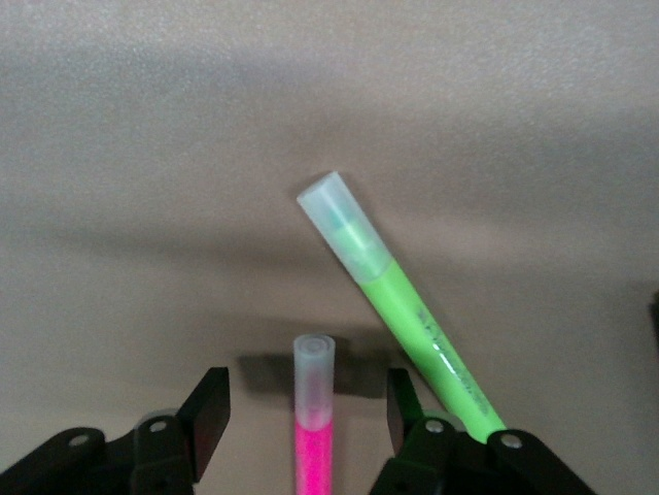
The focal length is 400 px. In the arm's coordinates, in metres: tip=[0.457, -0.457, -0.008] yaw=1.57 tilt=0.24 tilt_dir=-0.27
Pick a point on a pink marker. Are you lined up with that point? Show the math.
Pink marker: pixel (314, 438)
Where the gripper would land: (307, 403)
Gap right in the picture ≈ 0.003 m
Gap up in the picture ≈ -0.012 m
Picture right, in the arm's axes = (cos(yaw), sin(yaw)) = (cos(1.57), sin(1.57)) = (0.001, 1.000)
Picture up, in the arm's axes = (-sin(yaw), cos(yaw)) = (-1.000, 0.001)
Move = gap right × picture right + gap up × picture up = 0.003 × (0.001, 1.000) + (-0.012) × (-1.000, 0.001) = (0.012, 0.003) m
New position = tip + move = (0.457, -0.457) + (0.012, 0.003) = (0.469, -0.454) m
Distance to move = √(0.012² + 0.003²) = 0.012 m
Lined up (within 0.02 m)? 0.012 < 0.02, so yes
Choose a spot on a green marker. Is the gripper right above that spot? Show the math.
Green marker: pixel (412, 321)
Where the gripper would land: (307, 403)
Gap right in the picture ≈ 0.041 m
Gap up in the picture ≈ 0.040 m
Picture right, in the arm's axes = (cos(yaw), sin(yaw)) = (cos(1.57), sin(1.57)) = (0.001, 1.000)
Picture up, in the arm's axes = (-sin(yaw), cos(yaw)) = (-1.000, 0.001)
Move = gap right × picture right + gap up × picture up = 0.041 × (0.001, 1.000) + 0.040 × (-1.000, 0.001) = (-0.040, 0.041) m
New position = tip + move = (0.457, -0.457) + (-0.040, 0.041) = (0.417, -0.416) m
Distance to move = √((-0.040)² + 0.041²) = 0.057 m
Lined up (within 0.02 m)? 0.057 ≥ 0.02, so no
